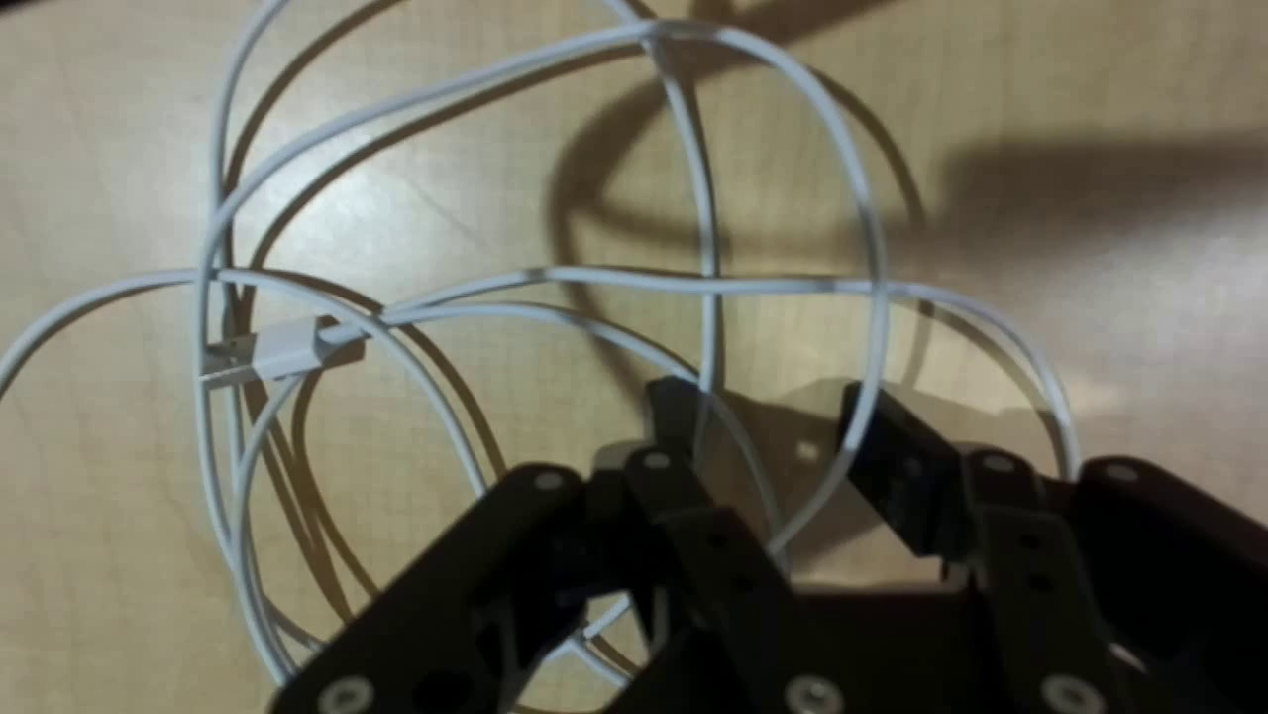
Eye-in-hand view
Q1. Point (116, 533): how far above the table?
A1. 0 millimeters

